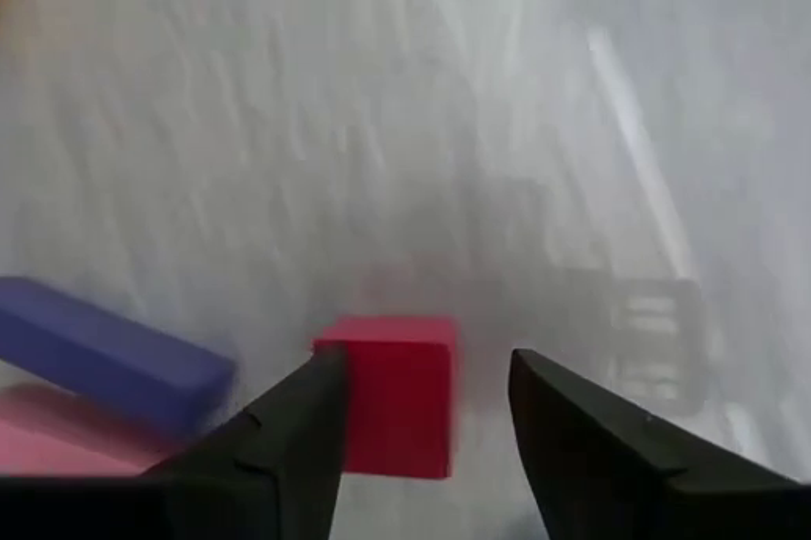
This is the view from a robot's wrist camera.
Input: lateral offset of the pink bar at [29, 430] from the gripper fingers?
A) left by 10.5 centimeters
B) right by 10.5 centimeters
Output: A) left by 10.5 centimeters
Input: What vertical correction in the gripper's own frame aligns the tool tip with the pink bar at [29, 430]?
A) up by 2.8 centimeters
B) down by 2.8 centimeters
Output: B) down by 2.8 centimeters
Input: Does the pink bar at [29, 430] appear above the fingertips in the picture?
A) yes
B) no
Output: B) no
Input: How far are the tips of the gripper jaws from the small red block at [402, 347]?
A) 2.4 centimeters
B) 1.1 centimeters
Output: B) 1.1 centimeters
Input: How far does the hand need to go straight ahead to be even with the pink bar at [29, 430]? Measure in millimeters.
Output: 16 millimeters.
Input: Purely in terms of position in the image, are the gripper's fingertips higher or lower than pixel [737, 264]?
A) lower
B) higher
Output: A) lower
